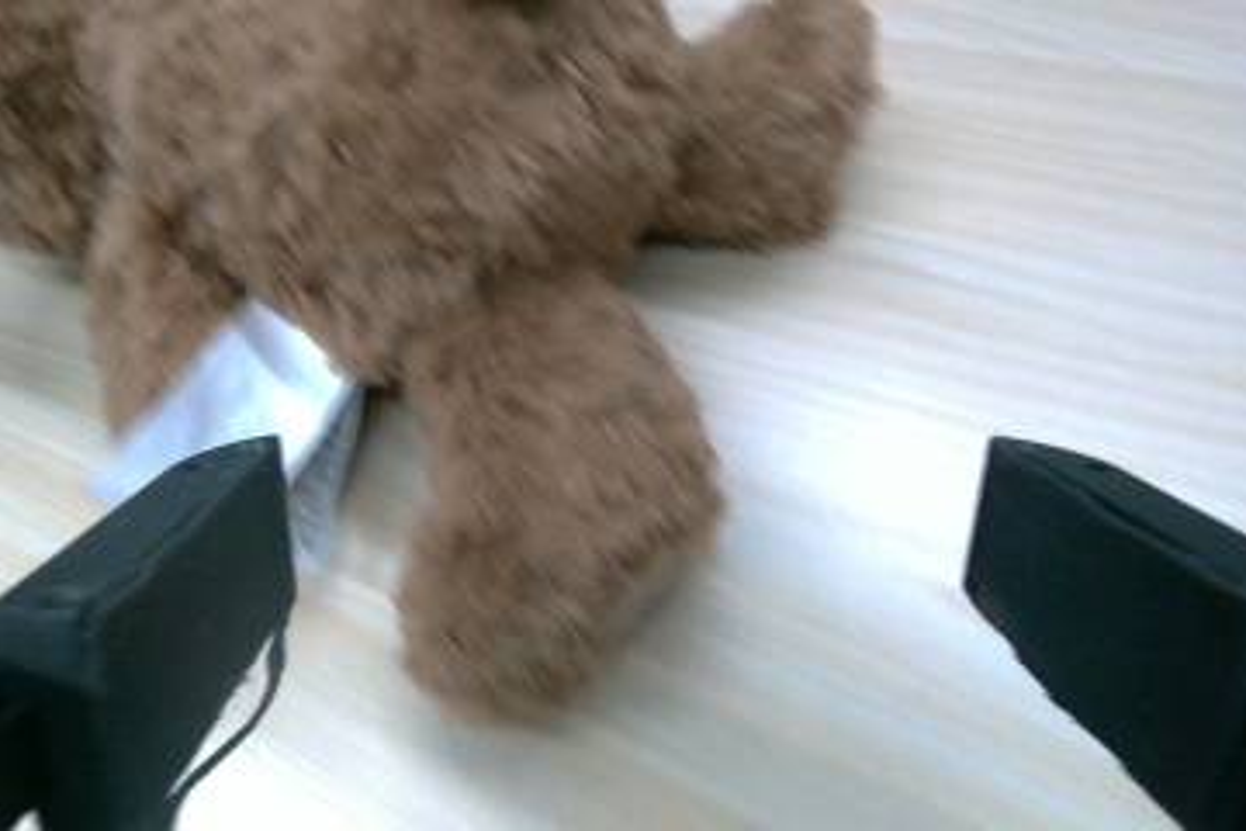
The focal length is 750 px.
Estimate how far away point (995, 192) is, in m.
0.255
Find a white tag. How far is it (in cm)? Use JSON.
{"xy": [261, 389], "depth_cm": 19.7}
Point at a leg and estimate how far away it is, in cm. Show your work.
Pixel: (565, 524)
Opposite edges: (554, 709), (566, 283)
Size in the image = √((566 - 554)² + (709 - 283)²) = 426 px
Physical size ≈ 9.8 cm
Depth = focal length × physical size / size in the image = 750 × 9.8 / 426 = 17.3 cm
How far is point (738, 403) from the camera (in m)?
0.228
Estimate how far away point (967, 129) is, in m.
0.271
